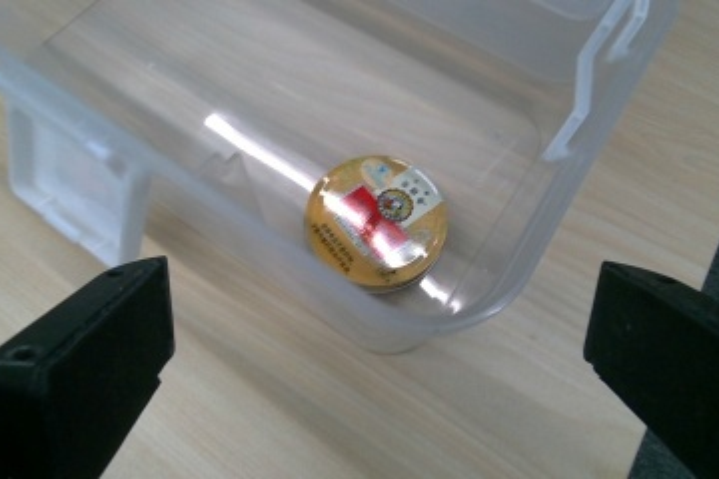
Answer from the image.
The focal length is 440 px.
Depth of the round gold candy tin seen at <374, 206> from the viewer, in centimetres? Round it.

22

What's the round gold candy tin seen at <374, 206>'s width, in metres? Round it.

0.07

